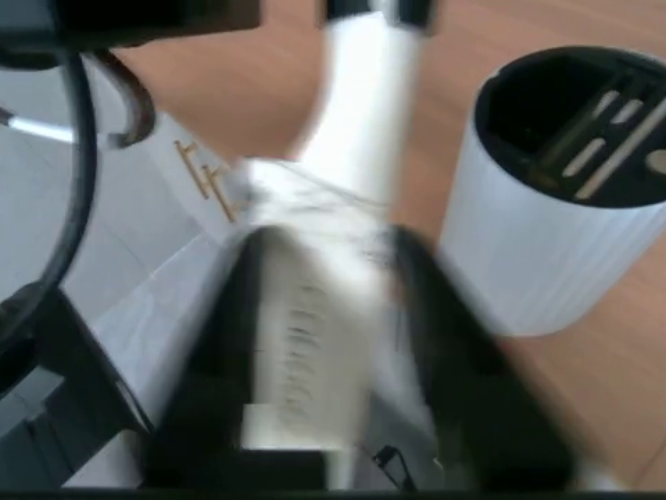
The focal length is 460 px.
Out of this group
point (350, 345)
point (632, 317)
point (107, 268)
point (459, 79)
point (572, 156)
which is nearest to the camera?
point (350, 345)

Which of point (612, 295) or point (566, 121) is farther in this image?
point (612, 295)

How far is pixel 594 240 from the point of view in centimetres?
29.5

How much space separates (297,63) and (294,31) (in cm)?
9.3

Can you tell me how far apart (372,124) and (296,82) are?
0.59m

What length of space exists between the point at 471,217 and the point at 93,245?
117.1 centimetres

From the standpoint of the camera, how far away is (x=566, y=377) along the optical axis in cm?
42.6

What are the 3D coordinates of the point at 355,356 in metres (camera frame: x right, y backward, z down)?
(0.007, -0.143, 0.033)

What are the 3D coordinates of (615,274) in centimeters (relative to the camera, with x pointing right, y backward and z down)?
(20.6, -34.8, 1.8)

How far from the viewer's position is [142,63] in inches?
31.46

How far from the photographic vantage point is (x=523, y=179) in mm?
306

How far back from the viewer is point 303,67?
0.72 metres

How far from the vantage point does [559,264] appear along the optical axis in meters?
0.31

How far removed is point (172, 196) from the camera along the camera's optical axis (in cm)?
131.4

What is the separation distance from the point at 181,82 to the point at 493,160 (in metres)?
0.61

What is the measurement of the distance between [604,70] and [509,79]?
66 millimetres

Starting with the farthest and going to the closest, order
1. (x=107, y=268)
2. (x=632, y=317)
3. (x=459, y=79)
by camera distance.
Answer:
1. (x=107, y=268)
2. (x=459, y=79)
3. (x=632, y=317)

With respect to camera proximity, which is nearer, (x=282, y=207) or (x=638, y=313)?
(x=282, y=207)

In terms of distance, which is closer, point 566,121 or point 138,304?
point 566,121

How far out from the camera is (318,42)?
749 millimetres

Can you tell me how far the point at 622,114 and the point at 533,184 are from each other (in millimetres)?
88

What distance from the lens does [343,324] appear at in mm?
145

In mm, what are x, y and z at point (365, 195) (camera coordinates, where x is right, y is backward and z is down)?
(11, -155, -18)
